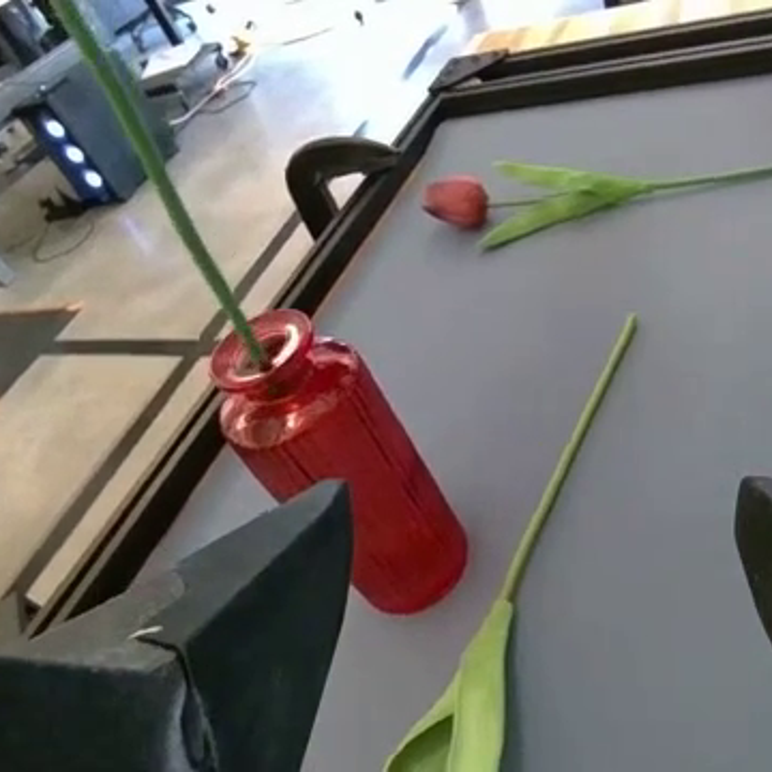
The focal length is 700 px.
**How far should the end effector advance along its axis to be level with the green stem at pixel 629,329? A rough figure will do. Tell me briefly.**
255 mm in the pointing direction.

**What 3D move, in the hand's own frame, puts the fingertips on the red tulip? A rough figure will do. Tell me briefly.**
Head 27 mm left, 20 mm up and 384 mm forward.

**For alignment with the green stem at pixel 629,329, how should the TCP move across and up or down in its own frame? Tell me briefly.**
You'd move 66 mm right and 37 mm down.

